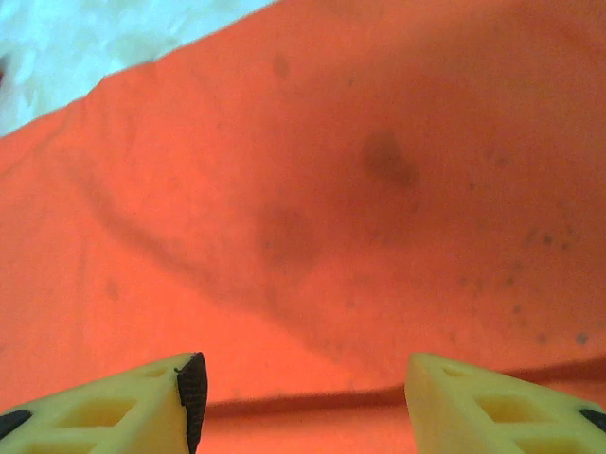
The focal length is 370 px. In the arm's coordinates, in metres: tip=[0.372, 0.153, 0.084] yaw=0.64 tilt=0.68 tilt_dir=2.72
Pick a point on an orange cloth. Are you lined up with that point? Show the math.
Orange cloth: pixel (337, 188)
Spot straight below the gripper: (366, 333)
Gap right in the image ≈ -0.012 m
Gap up in the image ≈ 0.065 m
Image right, in the arm's axes = (cos(yaw), sin(yaw)) = (cos(0.64), sin(0.64)) = (0.802, 0.597)
Image up, in the arm's axes = (-sin(yaw), cos(yaw)) = (-0.597, 0.802)
Move = gap right * image right + gap up * image up = -0.012 * (0.802, 0.597) + 0.065 * (-0.597, 0.802) = (-0.048, 0.045) m
New position = tip + move = (0.372, 0.153) + (-0.048, 0.045) = (0.324, 0.198) m
Length of the move = sqrt((-0.048)^2 + 0.045^2) = 0.066 m
Lined up (within 0.02 m)? 0.066 >= 0.02, so no
